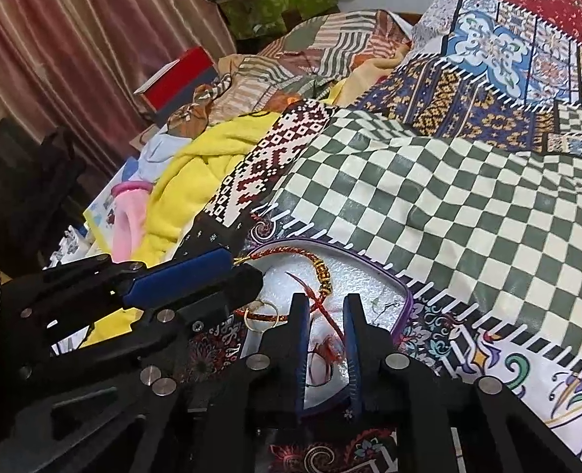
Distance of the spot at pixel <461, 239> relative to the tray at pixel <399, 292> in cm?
5.3 cm.

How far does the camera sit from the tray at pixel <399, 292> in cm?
13.9 cm.

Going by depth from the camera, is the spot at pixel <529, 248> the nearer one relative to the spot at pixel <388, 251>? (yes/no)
Yes.

